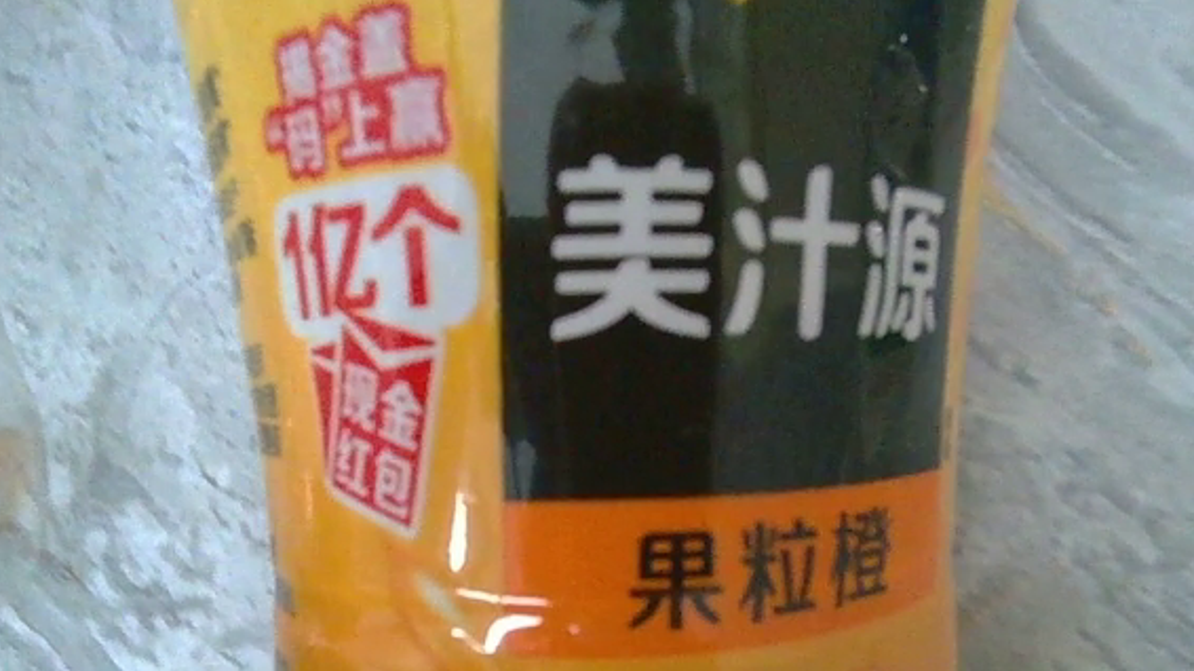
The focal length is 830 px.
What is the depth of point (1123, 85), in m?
0.086
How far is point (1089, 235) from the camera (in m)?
0.088
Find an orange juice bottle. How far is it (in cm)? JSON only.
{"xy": [600, 220], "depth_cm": 5.2}
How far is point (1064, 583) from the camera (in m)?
0.091
